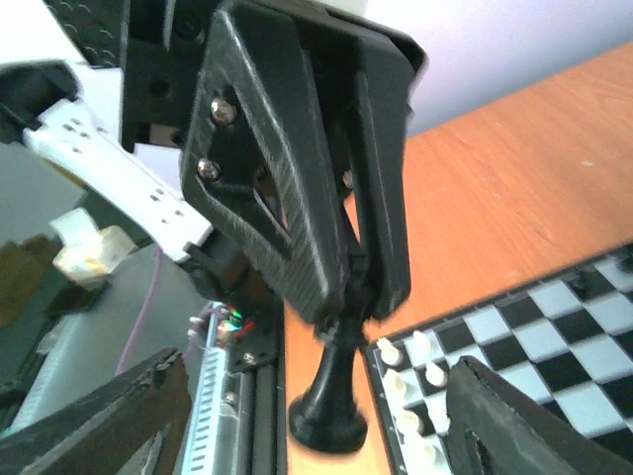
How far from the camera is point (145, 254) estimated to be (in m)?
0.825

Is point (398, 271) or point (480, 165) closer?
point (398, 271)

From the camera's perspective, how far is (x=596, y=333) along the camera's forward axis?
0.317m

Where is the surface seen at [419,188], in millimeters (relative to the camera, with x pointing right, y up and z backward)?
(153, 69, -570)

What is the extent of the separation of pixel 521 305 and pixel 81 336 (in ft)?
2.397

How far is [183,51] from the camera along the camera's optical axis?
10.8 cm

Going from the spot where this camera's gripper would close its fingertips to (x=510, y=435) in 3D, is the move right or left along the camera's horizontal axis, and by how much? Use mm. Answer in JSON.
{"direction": "right", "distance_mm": 32}

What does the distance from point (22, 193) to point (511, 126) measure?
3.238 m

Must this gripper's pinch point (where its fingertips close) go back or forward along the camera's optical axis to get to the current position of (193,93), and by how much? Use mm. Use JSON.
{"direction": "forward", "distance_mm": 30}

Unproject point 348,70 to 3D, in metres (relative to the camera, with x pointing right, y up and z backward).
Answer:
(0.009, 0.048, -0.112)

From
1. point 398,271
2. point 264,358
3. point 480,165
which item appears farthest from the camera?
point 480,165

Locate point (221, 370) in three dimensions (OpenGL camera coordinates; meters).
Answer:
(-0.122, -0.174, -0.497)

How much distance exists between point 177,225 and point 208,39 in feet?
1.134

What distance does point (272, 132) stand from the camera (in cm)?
9.0

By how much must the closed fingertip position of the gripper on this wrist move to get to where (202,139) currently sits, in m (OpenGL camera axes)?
(-0.036, 0.061, -0.020)

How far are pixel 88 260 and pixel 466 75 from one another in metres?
0.818

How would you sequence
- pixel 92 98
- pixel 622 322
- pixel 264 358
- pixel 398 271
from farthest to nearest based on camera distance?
pixel 92 98 > pixel 264 358 > pixel 622 322 > pixel 398 271

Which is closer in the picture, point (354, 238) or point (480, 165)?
point (354, 238)

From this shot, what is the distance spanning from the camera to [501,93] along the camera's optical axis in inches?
27.08

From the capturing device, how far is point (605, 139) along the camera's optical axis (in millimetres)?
476

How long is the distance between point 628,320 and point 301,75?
356 millimetres

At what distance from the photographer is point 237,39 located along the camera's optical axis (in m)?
0.093

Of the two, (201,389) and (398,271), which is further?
(201,389)

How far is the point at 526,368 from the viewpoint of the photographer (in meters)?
0.322

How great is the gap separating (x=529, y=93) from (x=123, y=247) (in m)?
0.845

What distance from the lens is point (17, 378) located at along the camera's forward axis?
2.282 ft

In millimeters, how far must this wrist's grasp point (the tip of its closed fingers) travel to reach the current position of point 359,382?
327
